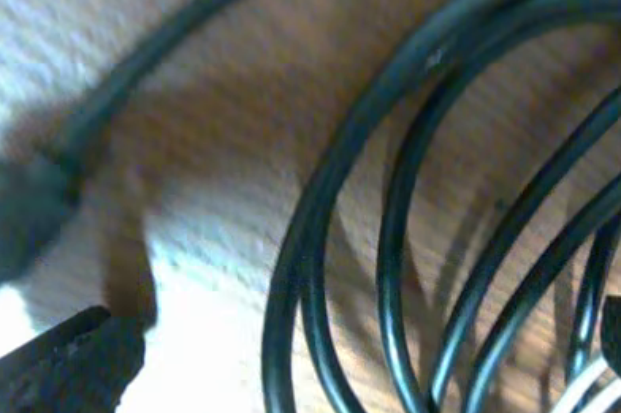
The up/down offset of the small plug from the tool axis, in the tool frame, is 2.5 cm up.
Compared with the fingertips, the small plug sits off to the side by 5.8 cm to the left.
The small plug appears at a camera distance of 8.5 cm.
